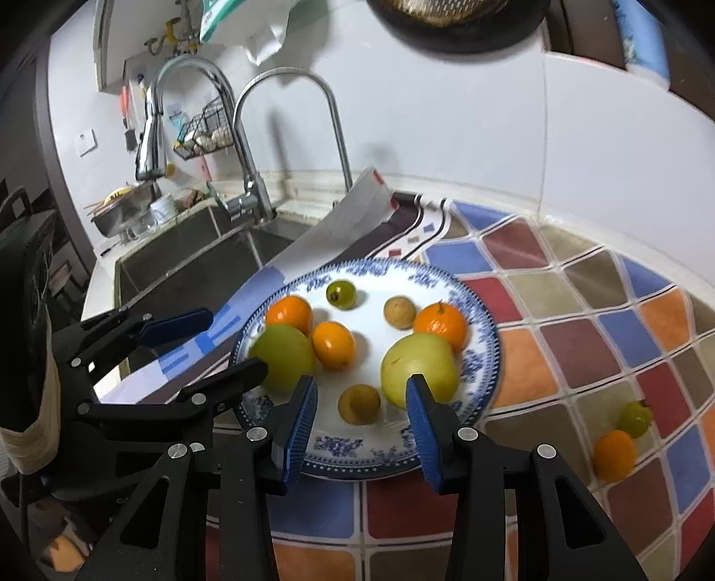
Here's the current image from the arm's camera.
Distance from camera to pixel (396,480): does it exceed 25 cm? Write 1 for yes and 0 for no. 0
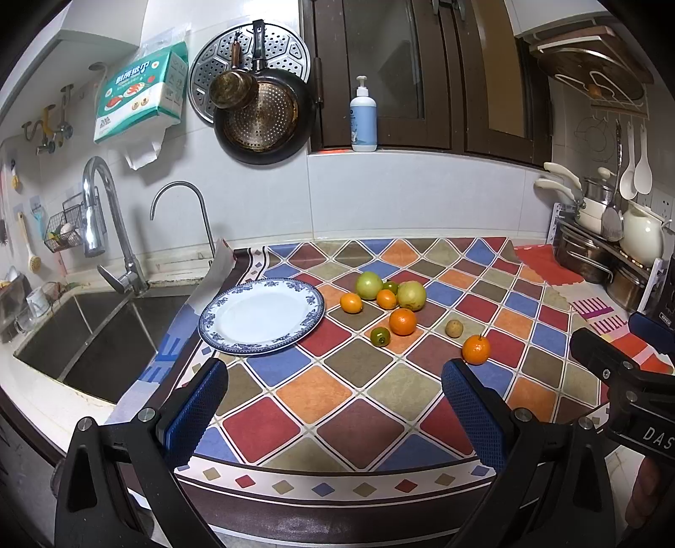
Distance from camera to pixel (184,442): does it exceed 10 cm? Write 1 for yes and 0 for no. 0
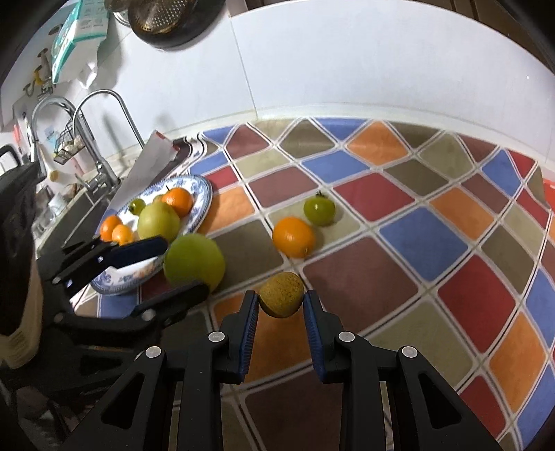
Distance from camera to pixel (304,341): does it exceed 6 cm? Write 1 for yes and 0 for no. 1
